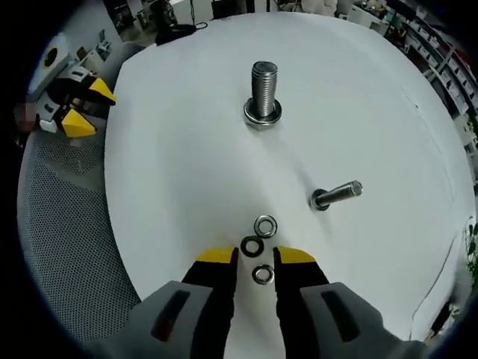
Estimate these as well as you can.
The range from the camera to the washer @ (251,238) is 13 centimetres.
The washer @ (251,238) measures 2 centimetres across.
